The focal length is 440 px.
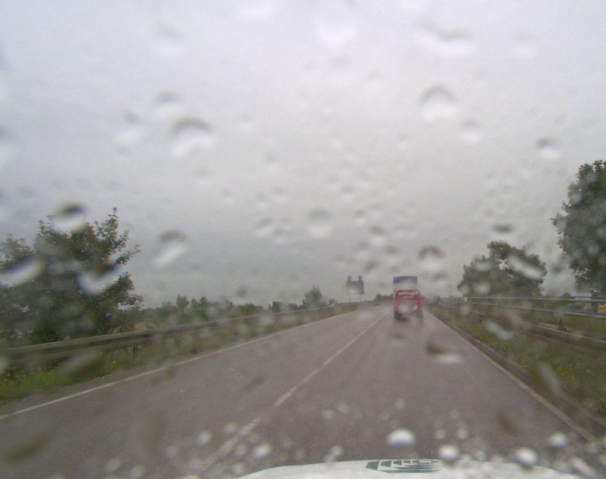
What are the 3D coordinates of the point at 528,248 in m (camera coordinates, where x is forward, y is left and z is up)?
(34.17, -18.70, -0.59)

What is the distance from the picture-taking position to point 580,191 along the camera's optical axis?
18.4 m

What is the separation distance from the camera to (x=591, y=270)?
59.3ft

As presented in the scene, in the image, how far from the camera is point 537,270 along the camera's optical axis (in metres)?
33.1

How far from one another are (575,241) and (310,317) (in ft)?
58.3

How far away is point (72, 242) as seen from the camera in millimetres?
16586

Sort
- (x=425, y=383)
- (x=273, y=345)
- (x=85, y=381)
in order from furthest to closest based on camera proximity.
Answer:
(x=273, y=345) > (x=85, y=381) > (x=425, y=383)

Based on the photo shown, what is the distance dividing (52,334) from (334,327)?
34.7ft

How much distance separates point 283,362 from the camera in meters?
10.3

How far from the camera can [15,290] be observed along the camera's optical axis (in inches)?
576

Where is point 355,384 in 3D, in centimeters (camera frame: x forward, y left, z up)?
(730, -90, -242)

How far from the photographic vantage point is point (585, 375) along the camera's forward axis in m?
5.77

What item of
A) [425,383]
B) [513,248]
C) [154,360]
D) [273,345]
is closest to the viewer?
[425,383]

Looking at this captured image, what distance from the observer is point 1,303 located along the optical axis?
1464cm

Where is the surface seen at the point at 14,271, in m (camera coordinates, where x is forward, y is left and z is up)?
(15.86, 8.57, -1.11)

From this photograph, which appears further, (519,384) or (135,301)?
(135,301)

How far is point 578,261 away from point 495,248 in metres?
18.3

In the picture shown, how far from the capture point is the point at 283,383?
773 centimetres

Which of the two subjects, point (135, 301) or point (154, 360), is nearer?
point (154, 360)

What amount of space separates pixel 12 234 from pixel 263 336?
26.5ft

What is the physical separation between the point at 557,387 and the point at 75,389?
7868 mm

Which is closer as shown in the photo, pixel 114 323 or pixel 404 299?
pixel 114 323

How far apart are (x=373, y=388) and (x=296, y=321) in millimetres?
18557
